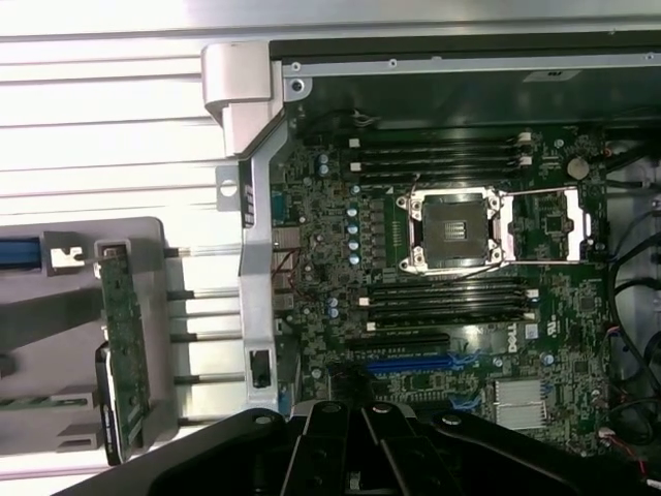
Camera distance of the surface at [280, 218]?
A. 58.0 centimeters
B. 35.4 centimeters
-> B. 35.4 centimeters
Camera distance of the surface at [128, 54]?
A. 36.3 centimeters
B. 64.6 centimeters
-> A. 36.3 centimeters
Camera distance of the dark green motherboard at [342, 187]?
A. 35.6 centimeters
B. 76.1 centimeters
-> A. 35.6 centimeters
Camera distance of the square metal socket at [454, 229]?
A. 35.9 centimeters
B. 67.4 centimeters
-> A. 35.9 centimeters
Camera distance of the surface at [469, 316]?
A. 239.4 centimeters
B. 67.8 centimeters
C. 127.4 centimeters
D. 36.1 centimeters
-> D. 36.1 centimeters
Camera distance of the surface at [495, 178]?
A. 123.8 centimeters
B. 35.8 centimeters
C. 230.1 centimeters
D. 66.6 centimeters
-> B. 35.8 centimeters
